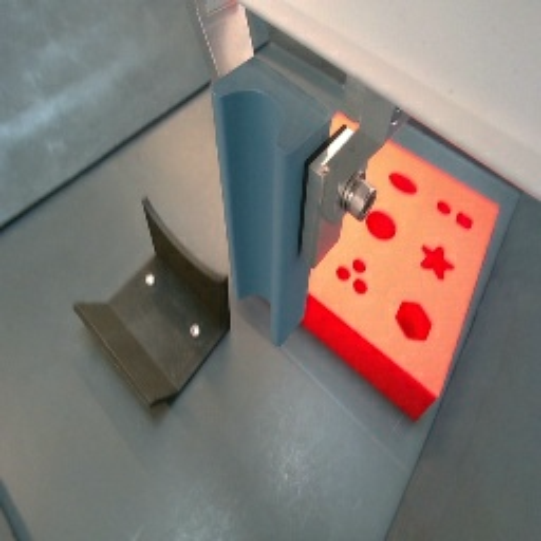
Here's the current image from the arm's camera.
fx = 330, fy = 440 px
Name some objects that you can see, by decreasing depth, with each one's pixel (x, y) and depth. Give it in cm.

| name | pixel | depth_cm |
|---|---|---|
| black curved bracket | [168, 320] | 36.2 |
| red shape block | [392, 299] | 33.5 |

